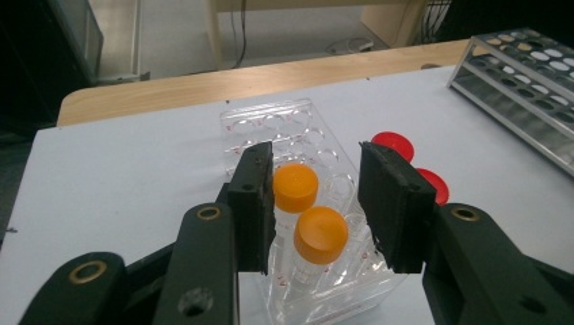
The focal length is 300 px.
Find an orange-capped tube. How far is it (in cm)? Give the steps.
Location: (295, 179)
Opposite edges: (296, 164), (296, 211)
Apparent span = 211 - 164 = 47 px
Physical span ≈ 2.1 cm
Depth = focal length · physical span / apparent span = 300 · 2.1 / 47 = 13.4 cm
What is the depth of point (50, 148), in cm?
29.3
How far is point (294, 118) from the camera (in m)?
0.237
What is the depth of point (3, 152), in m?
1.159
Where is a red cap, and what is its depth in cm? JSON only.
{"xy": [389, 138], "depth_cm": 13.6}
